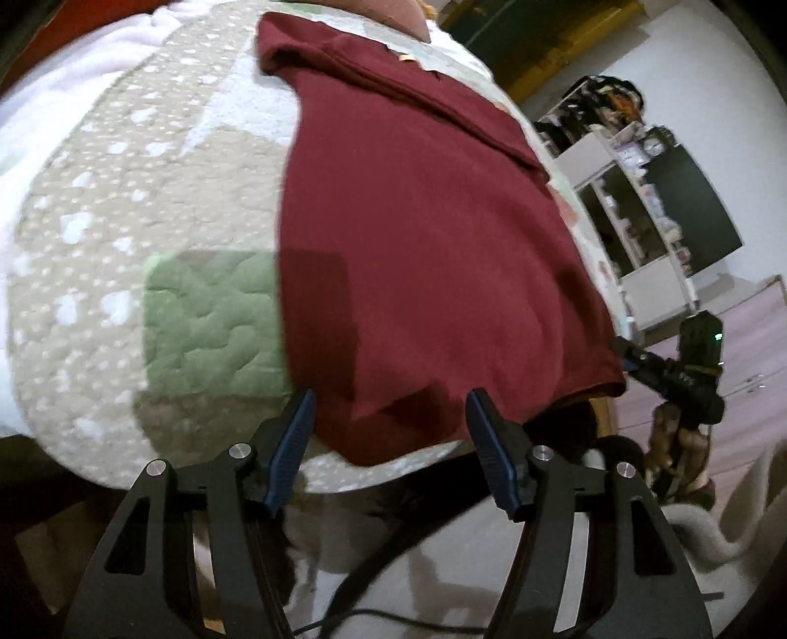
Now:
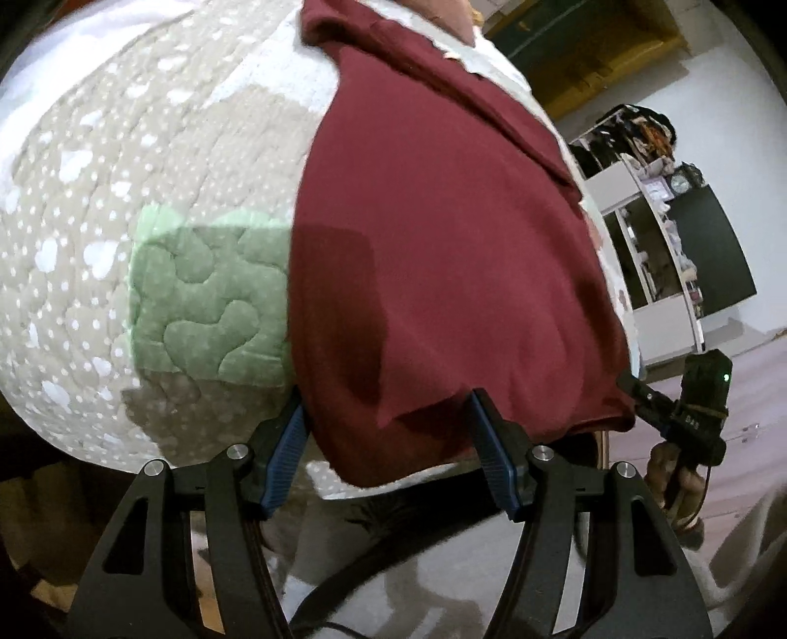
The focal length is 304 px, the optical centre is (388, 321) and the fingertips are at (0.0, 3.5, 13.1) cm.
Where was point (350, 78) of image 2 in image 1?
[310, 103]
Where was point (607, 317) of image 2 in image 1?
[586, 294]
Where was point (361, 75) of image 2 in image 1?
[320, 98]
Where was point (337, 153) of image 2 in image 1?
[307, 181]
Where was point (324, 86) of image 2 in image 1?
[287, 115]
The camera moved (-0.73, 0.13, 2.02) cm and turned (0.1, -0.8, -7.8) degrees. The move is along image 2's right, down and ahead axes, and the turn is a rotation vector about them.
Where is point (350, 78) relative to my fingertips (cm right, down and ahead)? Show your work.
Same point in image 1: (310, 103)
Lens distortion: too large to triangulate
Depth ≈ 17.0 cm
Right of the camera ≈ -2.8 cm
Down from the camera ≈ -18.0 cm
Offset = (right, down, depth) − fingertips = (-2.8, -18.0, 17.0) − (0.0, 3.5, 13.1) = (-2.8, -21.5, 3.9) cm
Would closing now pinch that exact spot? no
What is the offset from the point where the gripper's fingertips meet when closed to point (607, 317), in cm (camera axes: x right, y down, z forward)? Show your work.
Same point in image 1: (586, 294)
Lens distortion: too large to triangulate
Depth ≈ 25.2 cm
Right of the camera ≈ 22.5 cm
Down from the camera ≈ -0.4 cm
Offset = (right, down, depth) − fingertips = (22.5, -0.4, 25.2) − (0.0, 3.5, 13.1) = (22.5, -3.9, 12.1) cm
Would closing now pinch that exact spot? no
